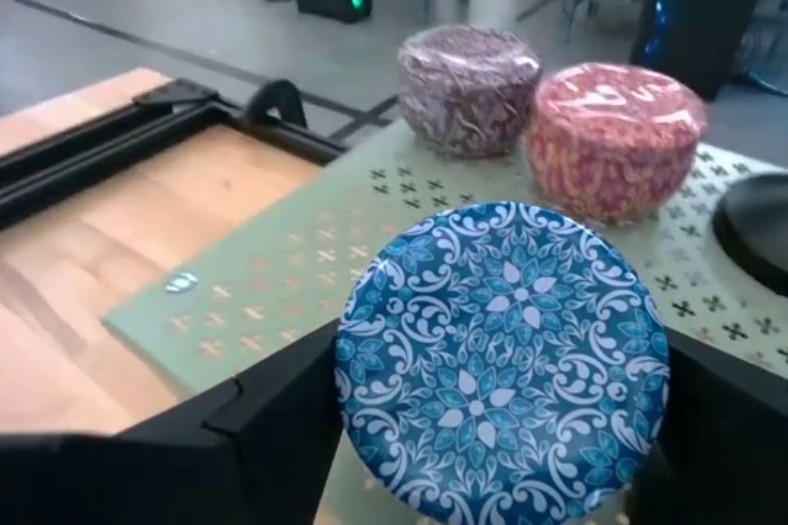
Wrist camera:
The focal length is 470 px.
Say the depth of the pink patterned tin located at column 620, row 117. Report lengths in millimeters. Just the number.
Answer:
168
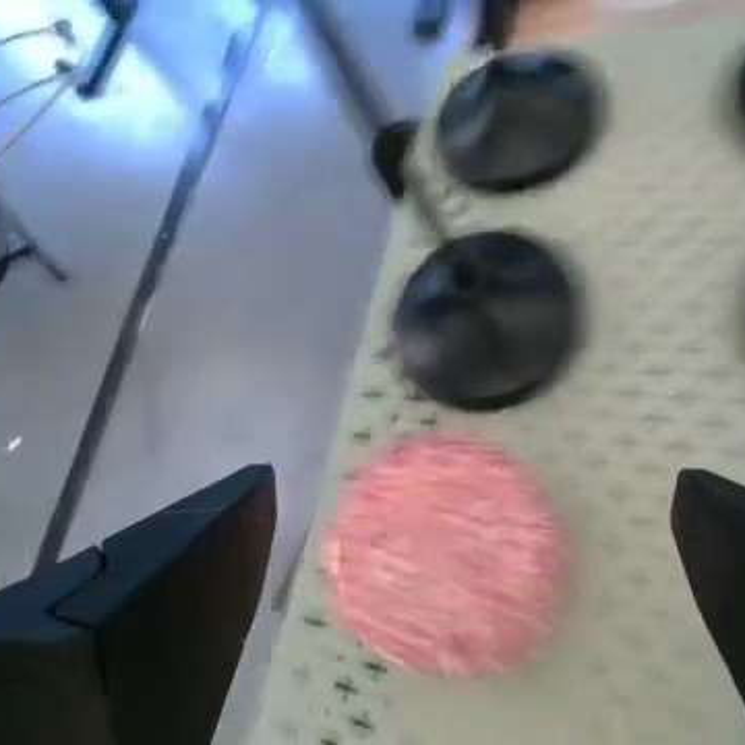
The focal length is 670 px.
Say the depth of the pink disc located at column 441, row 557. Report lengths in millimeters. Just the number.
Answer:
161
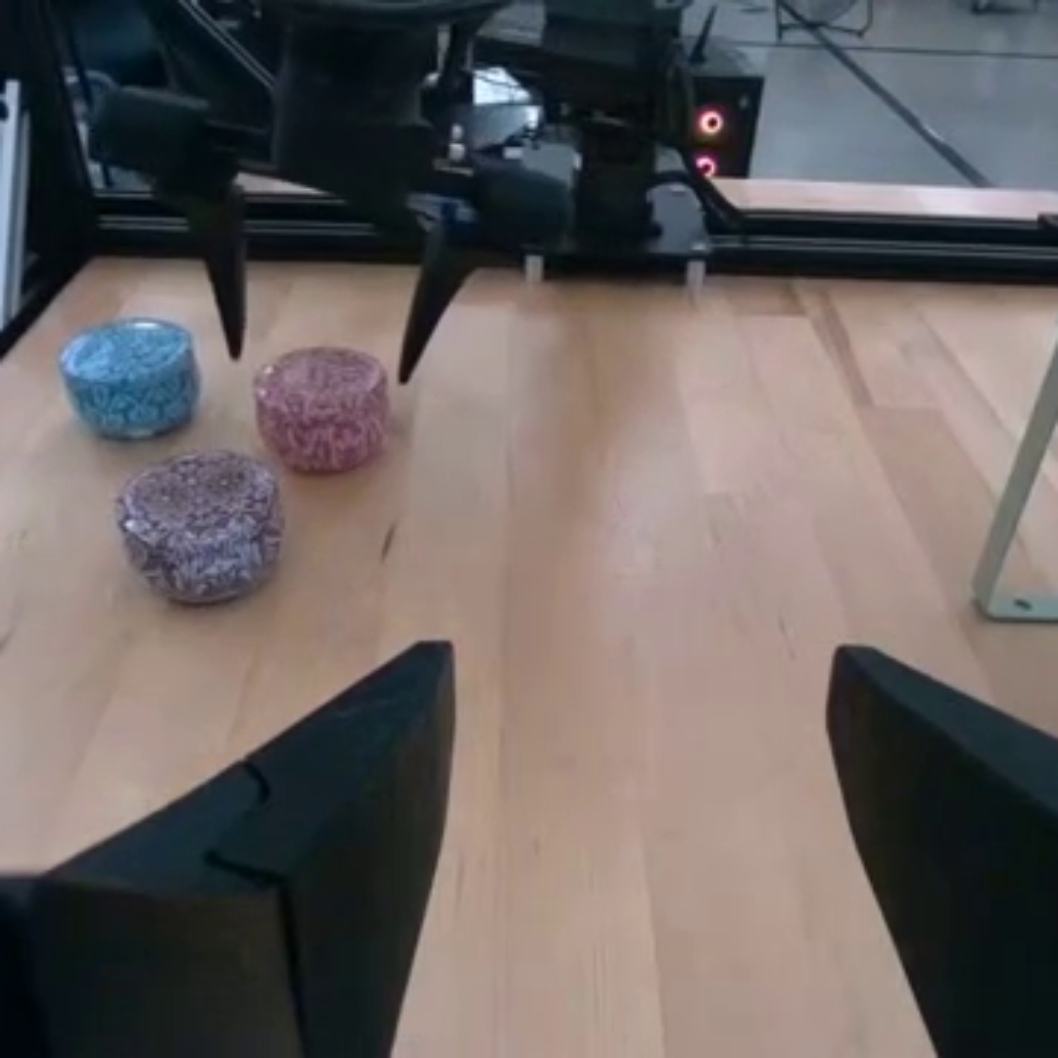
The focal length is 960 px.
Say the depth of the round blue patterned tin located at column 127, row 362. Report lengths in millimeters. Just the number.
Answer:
455
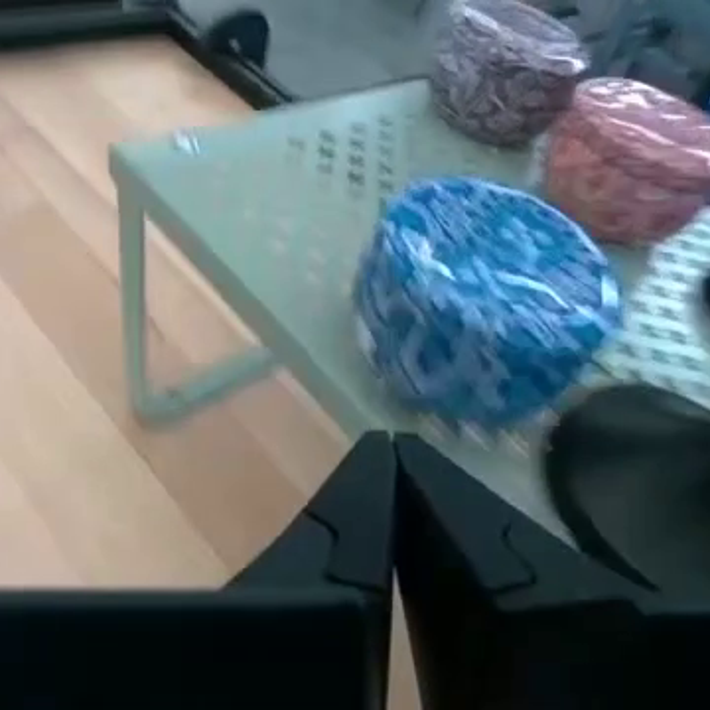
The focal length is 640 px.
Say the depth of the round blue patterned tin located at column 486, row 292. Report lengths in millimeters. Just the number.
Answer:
144
